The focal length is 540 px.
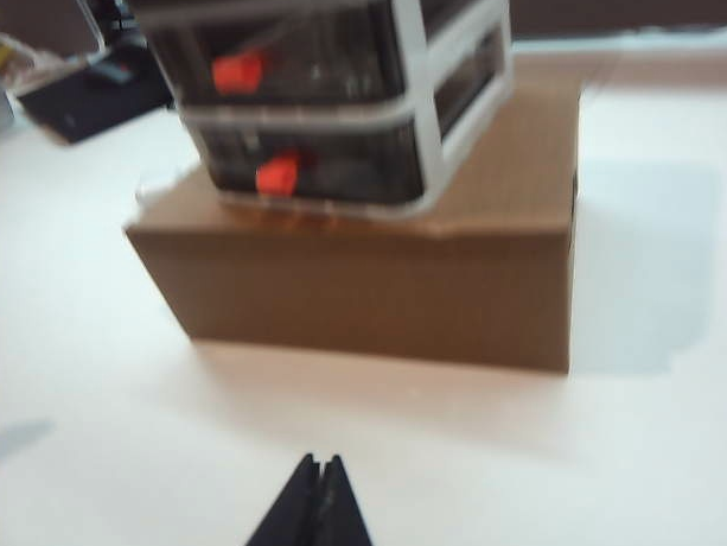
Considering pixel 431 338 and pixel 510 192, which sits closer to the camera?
pixel 510 192

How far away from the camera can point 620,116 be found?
1.543 feet

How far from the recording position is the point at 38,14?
1.15 meters

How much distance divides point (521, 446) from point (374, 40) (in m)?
0.18

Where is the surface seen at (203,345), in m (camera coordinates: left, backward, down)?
(0.103, -0.350, 0.047)

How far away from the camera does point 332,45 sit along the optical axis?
0.20 m

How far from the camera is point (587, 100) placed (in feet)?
1.67

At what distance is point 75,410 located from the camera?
1.079 feet

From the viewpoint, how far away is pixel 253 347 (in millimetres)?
338

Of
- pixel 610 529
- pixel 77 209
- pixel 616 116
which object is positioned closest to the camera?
pixel 610 529

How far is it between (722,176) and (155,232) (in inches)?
14.72

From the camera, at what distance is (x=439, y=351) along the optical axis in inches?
11.32

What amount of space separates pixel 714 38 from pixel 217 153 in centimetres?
55.7

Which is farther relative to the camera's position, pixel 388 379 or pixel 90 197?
pixel 90 197

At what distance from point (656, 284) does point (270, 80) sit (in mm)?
237

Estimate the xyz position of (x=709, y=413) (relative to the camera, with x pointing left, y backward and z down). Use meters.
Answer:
(-0.153, -0.236, 0.062)

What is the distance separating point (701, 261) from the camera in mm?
311

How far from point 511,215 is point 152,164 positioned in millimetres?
500

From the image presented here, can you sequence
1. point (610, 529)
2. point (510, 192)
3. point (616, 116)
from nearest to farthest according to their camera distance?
point (610, 529), point (510, 192), point (616, 116)

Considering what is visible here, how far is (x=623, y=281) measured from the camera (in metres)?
0.31

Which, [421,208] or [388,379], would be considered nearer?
[421,208]

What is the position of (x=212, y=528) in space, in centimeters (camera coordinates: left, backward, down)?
(6.8, -24.7, 11.5)

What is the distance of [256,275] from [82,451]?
135 millimetres
